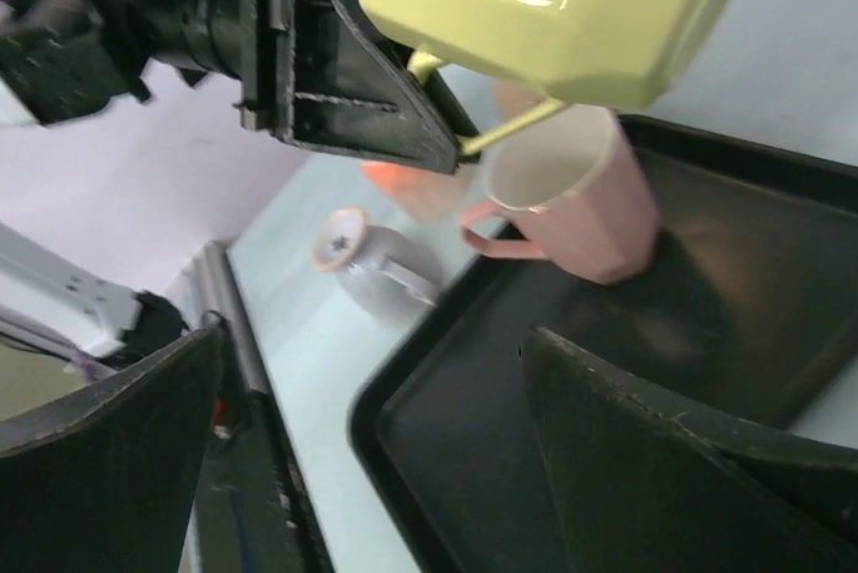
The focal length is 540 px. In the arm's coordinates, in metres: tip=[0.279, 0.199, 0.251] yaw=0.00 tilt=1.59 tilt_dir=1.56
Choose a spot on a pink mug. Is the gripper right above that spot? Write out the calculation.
Pink mug: at (539, 187)
Spot straight below the gripper: (643, 530)
Error right in the picture: about 0.020 m (measured parallel to the ground, though from here the point appears left of the landing spot)
Error up in the picture: about 0.189 m
Picture right, in the arm's axes = (cos(yaw), sin(yaw)) = (cos(0.00), sin(0.00)) = (1.000, 0.000)
Picture up, in the arm's axes = (-sin(yaw), cos(yaw)) = (0.000, 1.000)
Move = error right * picture right + error up * picture up = 0.020 * (1.000, 0.000) + 0.189 * (0.000, 1.000) = (0.020, 0.189) m
Goal = tip + move = (0.279, 0.199) + (0.020, 0.189) = (0.299, 0.388) m
Distance to move = sqrt(0.020^2 + 0.189^2) = 0.190 m
Lined up (within 0.02 m)? 0.190 >= 0.02, so no
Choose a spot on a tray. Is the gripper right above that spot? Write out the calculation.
Tray: at (764, 296)
Spot straight below the gripper: (643, 530)
Error right in the picture: about 0.105 m
Error up in the picture: about 0.108 m
Picture right, in the arm's axes = (cos(yaw), sin(yaw)) = (cos(0.00), sin(0.00)) = (1.000, 0.000)
Picture up, in the arm's axes = (-sin(yaw), cos(yaw)) = (0.000, 1.000)
Move = error right * picture right + error up * picture up = 0.105 * (1.000, 0.000) + 0.108 * (0.000, 1.000) = (0.105, 0.108) m
Goal = tip + move = (0.279, 0.199) + (0.105, 0.108) = (0.384, 0.307) m
Distance to move = sqrt(0.105^2 + 0.108^2) = 0.151 m
Lined up (within 0.02 m)? 0.151 >= 0.02, so no
